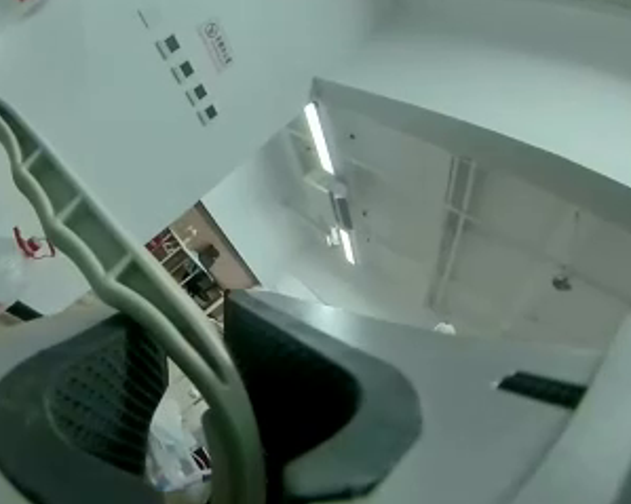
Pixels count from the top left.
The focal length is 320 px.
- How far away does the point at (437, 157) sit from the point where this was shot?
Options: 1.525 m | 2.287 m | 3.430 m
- 3.430 m
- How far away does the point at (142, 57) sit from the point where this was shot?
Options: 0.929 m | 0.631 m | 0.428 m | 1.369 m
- 0.929 m
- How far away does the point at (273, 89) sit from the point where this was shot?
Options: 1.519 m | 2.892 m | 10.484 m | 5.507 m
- 1.519 m
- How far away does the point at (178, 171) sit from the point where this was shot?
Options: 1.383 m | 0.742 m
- 1.383 m
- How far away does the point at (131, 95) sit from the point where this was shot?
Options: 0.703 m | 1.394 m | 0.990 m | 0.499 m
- 0.990 m
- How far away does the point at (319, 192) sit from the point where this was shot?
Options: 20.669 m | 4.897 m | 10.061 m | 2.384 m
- 4.897 m
